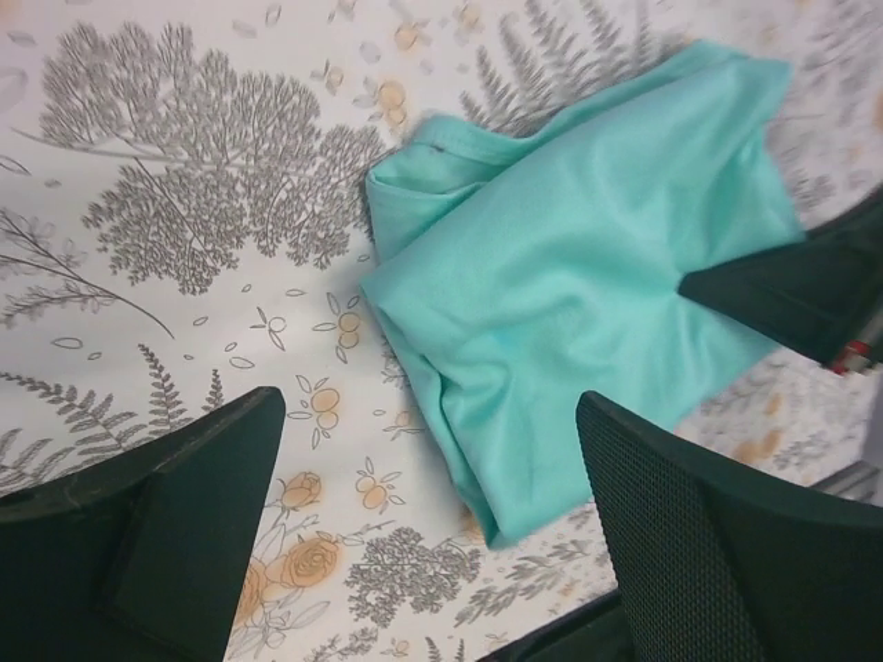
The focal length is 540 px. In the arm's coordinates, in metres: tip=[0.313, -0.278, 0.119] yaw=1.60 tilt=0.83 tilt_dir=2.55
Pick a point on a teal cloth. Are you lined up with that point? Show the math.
Teal cloth: at (534, 254)
Where the gripper would land if lowered straight down: (306, 333)
Gap right in the image ≈ 0.086 m
Gap up in the image ≈ 0.033 m
Image right, in the arm's axes = (cos(yaw), sin(yaw)) = (cos(1.60), sin(1.60)) = (-0.029, 1.000)
Image up, in the arm's axes = (-sin(yaw), cos(yaw)) = (-1.000, -0.029)
Move = gap right × image right + gap up × image up = 0.086 × (-0.029, 1.000) + 0.033 × (-1.000, -0.029) = (-0.035, 0.085) m
Target = tip + move = (0.313, -0.278) + (-0.035, 0.085) = (0.278, -0.193) m
Length of the move = √((-0.035)² + 0.085²) = 0.092 m
Lined up (within 0.02 m)? 0.092 ≥ 0.02, so no
